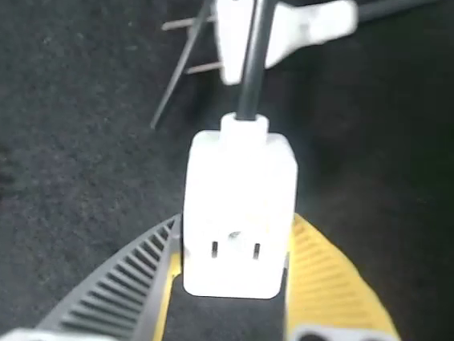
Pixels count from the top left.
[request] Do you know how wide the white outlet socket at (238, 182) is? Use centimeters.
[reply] 3.1 centimeters.
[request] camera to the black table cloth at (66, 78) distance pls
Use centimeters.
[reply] 11.6 centimeters.
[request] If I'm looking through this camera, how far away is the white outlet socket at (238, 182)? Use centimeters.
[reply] 9.7 centimeters.
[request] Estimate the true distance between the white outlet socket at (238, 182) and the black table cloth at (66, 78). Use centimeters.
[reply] 6.5 centimeters.
